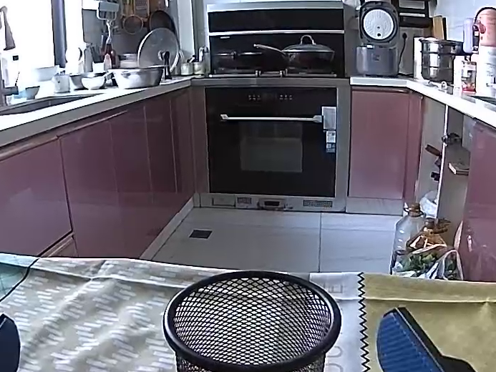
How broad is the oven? Roughly 0.80 m
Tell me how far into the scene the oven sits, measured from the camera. Roughly 2.48 m
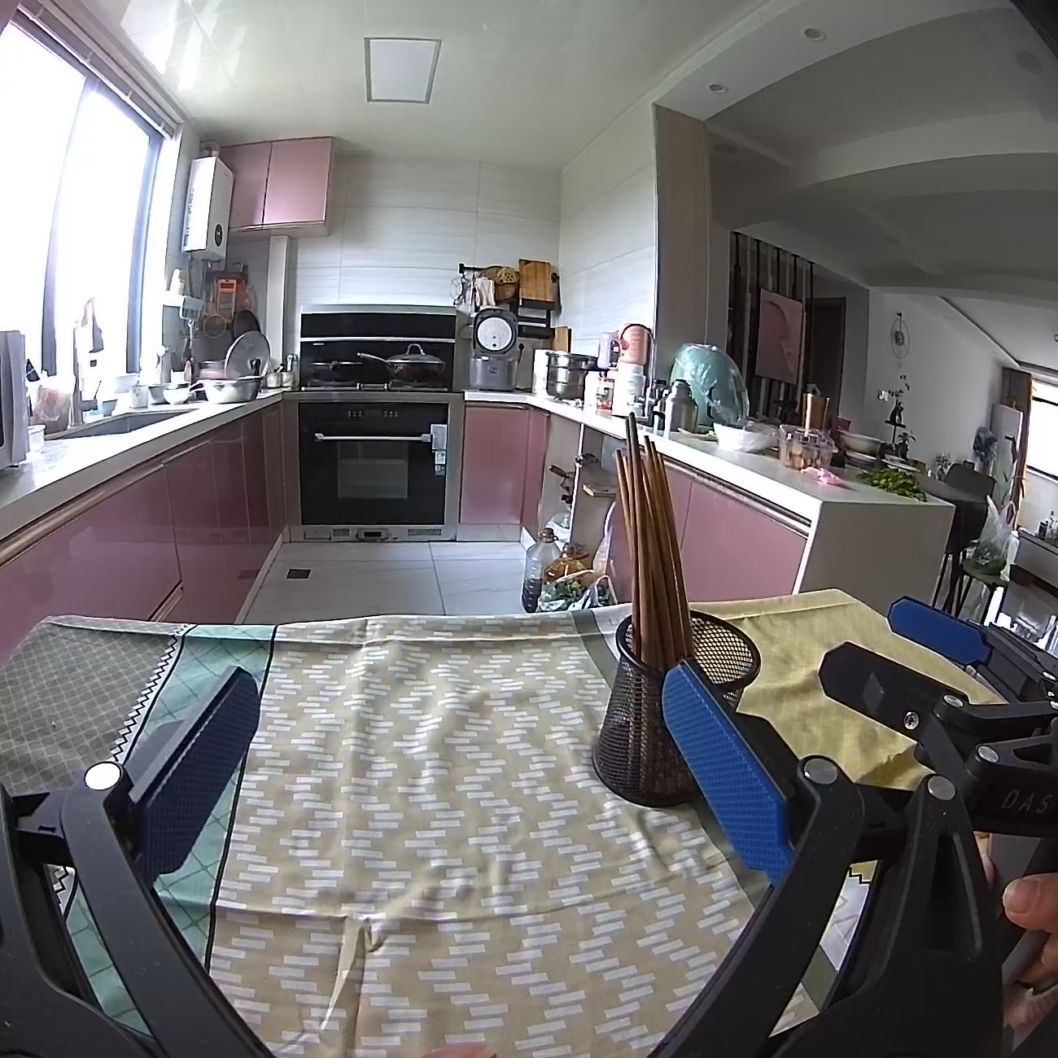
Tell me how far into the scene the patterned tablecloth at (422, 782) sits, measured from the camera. Roughly 0.28 m
